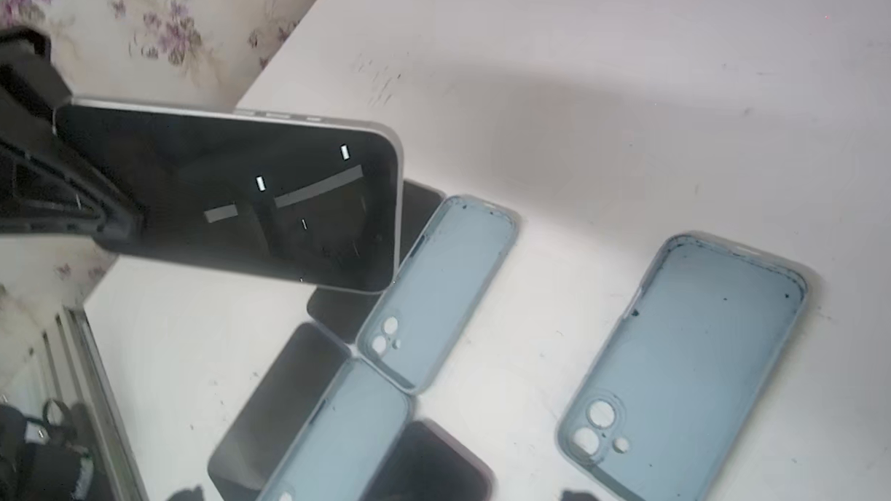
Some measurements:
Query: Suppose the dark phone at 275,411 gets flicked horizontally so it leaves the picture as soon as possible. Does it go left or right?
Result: left
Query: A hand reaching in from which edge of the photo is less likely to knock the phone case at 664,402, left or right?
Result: left
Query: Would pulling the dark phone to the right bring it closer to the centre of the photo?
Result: yes
